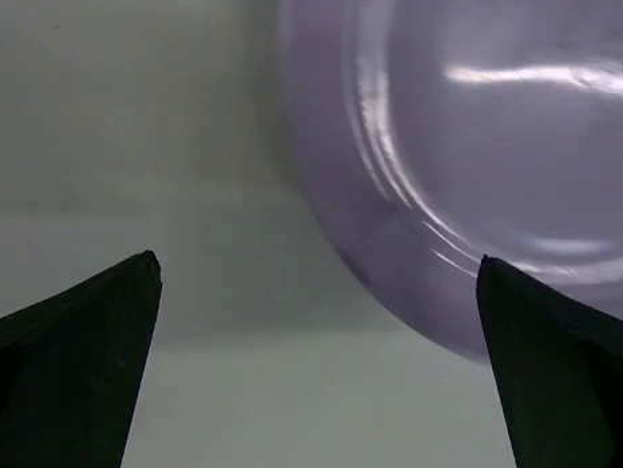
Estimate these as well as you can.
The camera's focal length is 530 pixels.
- Depth order question: does the spot at pixel (366, 417) come after the spot at pixel (492, 72) going away from the camera? Return a boolean.
= True
- Tell me which of the spot at pixel (243, 295) and the spot at pixel (141, 45) is more distant from the lens.
= spot at pixel (243, 295)
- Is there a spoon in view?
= No, there isn't.
- Where along the depth axis is the lavender plate at (557, 80), counting from the camera in meters? Just the number.
= 0.156
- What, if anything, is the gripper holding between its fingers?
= The gripper isn't holding anything between its fingers.
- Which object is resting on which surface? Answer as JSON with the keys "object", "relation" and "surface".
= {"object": "purple plate", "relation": "on", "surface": "pale tabletop"}
- Calculate the distance from the lavender plate at (557, 80) to the spot at pixel (141, 45). Report lengths in meters. Just the number.
= 0.126
